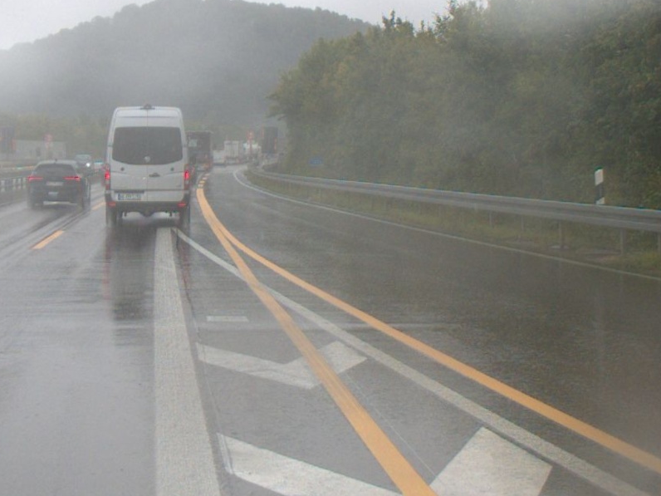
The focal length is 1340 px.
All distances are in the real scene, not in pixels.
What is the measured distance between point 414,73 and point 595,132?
2075cm

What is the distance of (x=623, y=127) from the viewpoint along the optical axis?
30.4 metres

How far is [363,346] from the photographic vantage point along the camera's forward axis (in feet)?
36.8

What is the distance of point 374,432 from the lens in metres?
7.81

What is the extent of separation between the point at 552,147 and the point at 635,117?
5.38 meters

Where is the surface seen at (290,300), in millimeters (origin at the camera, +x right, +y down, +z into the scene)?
(-441, 539, 14742)

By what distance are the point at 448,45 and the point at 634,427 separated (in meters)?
37.0

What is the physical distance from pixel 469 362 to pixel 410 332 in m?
1.76

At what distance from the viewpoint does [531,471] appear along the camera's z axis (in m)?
7.01

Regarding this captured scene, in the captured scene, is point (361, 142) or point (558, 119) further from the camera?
point (361, 142)

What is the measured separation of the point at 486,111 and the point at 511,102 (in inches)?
82.6

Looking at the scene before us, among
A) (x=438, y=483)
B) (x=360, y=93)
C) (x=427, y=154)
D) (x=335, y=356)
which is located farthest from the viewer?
(x=360, y=93)

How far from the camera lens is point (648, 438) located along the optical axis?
788 cm

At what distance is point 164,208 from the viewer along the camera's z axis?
2957 centimetres

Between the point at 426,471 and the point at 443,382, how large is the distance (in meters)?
2.67

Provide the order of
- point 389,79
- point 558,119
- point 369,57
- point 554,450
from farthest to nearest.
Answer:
point 369,57
point 389,79
point 558,119
point 554,450

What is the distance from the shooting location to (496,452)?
7.27m

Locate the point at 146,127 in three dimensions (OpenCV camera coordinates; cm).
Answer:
(-409, -254, 2955)

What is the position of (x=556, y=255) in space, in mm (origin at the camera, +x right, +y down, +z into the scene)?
(3619, 95, 22232)

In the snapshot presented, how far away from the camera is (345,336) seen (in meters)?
11.8

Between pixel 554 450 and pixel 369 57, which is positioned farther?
pixel 369 57

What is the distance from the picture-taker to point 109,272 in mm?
29606

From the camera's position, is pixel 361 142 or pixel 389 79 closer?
pixel 389 79
